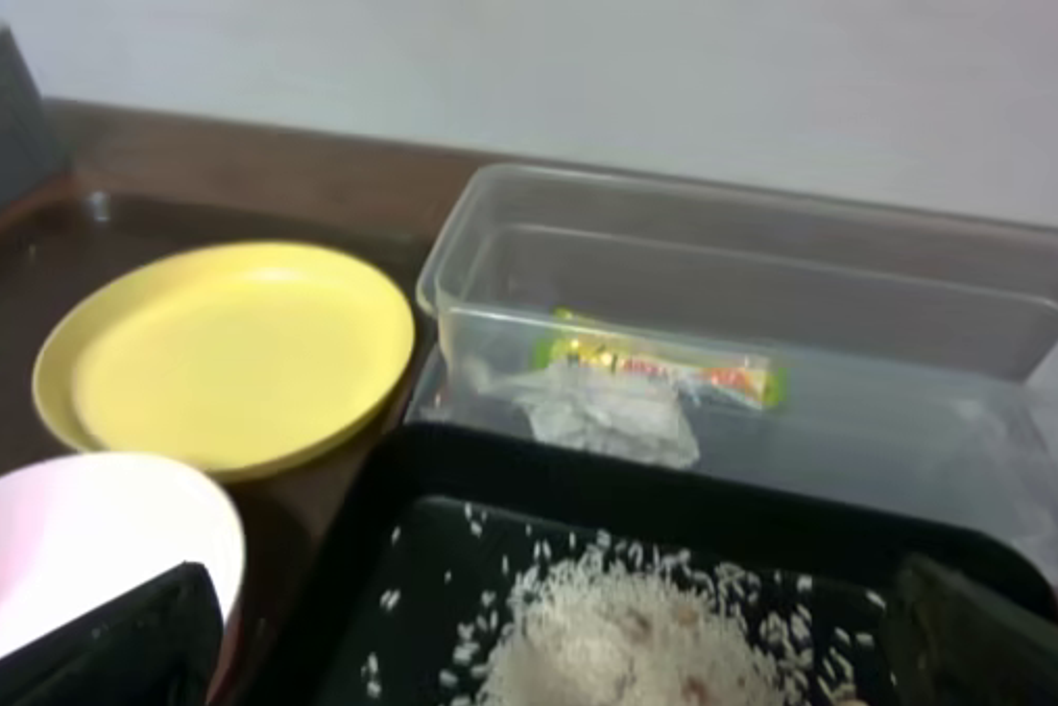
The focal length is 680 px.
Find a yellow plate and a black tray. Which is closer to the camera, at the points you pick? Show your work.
Yellow plate: pixel (222, 364), depth ~ 36.5 cm
Black tray: pixel (560, 491), depth ~ 29.6 cm
Comparison: 29.6 < 36.5
Answer: black tray
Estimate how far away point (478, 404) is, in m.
0.30
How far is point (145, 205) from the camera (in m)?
0.47
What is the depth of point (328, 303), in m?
0.41
